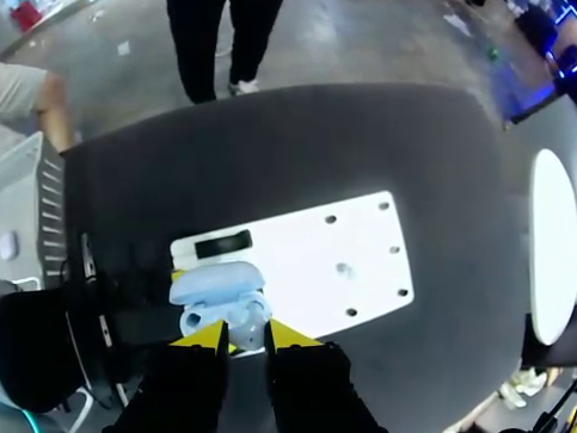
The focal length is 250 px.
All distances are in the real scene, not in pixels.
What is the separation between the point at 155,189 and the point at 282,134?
182 mm

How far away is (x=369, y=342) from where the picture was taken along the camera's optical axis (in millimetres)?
297

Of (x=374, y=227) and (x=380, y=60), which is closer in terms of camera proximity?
(x=374, y=227)

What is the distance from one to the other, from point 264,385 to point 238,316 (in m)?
0.235

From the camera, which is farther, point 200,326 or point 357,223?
point 357,223

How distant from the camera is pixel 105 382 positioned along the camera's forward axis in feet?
0.325

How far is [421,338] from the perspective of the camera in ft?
1.008

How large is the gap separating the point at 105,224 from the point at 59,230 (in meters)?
0.081

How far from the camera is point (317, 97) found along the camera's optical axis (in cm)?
34.8

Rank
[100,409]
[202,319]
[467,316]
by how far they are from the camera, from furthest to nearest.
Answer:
[467,316] → [100,409] → [202,319]

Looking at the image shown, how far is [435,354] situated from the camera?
306mm

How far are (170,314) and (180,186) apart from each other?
0.162 metres

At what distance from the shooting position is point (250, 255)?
292 millimetres

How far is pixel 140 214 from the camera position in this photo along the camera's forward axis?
0.285m

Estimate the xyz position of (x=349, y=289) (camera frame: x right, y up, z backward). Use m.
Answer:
(0.078, -0.089, -0.301)

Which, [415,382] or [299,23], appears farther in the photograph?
[299,23]

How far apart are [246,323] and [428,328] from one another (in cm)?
33.1

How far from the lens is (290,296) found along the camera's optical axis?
0.291 meters

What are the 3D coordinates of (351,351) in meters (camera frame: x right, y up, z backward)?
(0.088, -0.175, -0.292)

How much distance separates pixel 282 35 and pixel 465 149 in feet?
4.472

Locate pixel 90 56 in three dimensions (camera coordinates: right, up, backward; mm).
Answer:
(-1342, 1195, -1103)

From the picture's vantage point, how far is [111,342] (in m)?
0.118

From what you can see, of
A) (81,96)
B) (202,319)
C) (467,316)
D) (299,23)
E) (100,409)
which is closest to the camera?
(202,319)
